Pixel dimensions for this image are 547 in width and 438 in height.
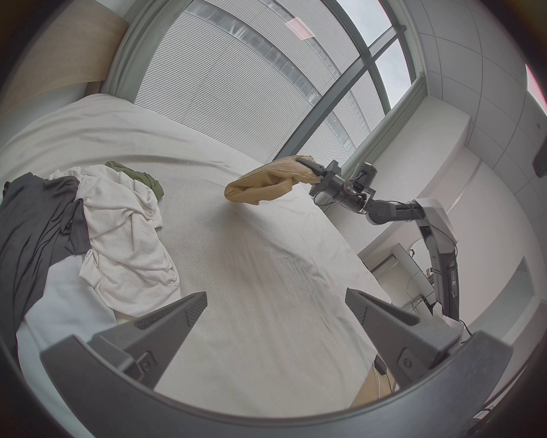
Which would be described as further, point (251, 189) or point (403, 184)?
point (403, 184)

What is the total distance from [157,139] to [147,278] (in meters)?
0.570

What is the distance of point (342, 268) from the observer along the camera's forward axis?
25.99 inches

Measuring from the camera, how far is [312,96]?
3.648 ft

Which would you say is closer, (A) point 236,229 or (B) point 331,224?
(A) point 236,229

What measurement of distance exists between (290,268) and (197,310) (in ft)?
1.233

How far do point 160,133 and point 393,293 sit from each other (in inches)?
125.85

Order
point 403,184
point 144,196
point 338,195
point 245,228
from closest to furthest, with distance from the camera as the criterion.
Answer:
point 144,196 → point 338,195 → point 245,228 → point 403,184

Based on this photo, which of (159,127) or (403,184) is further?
(403,184)

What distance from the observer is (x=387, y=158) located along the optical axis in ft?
5.315

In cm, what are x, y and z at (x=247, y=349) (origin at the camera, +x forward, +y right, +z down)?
(19.6, -4.2, 21.9)

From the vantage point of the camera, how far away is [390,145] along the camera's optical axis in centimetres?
159.3

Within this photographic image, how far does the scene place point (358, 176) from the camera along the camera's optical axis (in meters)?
0.334

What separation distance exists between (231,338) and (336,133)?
5.801 ft

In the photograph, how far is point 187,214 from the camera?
32.8 cm

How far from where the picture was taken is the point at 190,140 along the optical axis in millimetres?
652

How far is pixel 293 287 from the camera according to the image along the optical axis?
0.382m

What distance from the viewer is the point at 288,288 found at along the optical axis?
1.198ft

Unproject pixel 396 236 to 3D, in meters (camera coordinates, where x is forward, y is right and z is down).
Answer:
(1.852, 1.909, 0.273)

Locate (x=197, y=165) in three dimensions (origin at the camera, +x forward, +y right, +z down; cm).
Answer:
(50.9, -29.0, -20.6)

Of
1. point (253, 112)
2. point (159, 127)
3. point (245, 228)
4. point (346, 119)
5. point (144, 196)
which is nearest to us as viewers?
point (144, 196)

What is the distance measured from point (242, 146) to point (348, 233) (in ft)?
5.592

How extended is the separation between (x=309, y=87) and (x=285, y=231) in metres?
1.348
